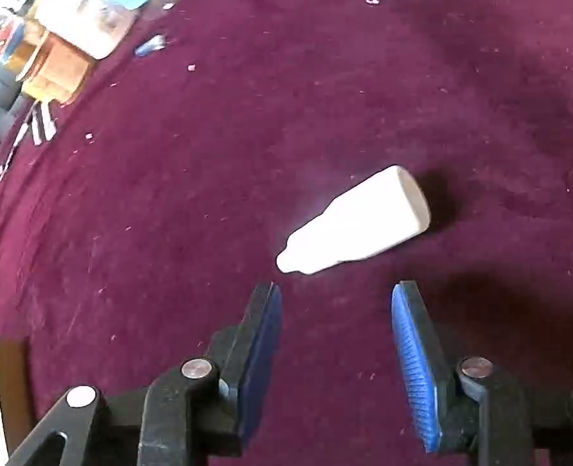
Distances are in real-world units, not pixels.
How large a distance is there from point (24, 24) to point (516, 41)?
0.49m

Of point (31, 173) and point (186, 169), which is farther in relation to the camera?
point (31, 173)

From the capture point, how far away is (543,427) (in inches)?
2.39

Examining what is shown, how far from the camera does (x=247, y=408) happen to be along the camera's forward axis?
0.08m

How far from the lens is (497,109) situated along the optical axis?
5.35 inches

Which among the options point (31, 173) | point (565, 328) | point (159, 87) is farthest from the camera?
point (31, 173)

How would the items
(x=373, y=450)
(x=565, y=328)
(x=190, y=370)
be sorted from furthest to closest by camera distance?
(x=373, y=450), (x=565, y=328), (x=190, y=370)

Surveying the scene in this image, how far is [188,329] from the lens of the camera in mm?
210

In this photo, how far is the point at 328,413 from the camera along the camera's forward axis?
0.15 meters

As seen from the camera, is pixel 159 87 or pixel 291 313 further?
pixel 159 87

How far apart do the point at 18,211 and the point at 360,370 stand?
0.52 meters

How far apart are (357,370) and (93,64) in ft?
1.51

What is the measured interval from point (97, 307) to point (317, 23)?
0.819ft

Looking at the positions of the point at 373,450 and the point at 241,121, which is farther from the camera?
the point at 241,121

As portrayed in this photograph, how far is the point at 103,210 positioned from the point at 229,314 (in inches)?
6.73

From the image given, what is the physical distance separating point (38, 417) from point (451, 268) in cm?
39.5

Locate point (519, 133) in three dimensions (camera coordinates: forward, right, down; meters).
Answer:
(0.129, 0.089, -0.037)

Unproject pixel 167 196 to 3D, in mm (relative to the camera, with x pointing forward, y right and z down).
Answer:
(251, -78, -22)

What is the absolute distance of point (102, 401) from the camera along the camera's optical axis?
7.5cm

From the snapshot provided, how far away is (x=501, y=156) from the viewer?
0.437 ft

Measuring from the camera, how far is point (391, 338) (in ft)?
0.48

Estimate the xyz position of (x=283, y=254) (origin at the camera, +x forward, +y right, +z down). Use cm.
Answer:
(17.3, -0.1, 0.9)

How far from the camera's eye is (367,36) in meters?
0.19
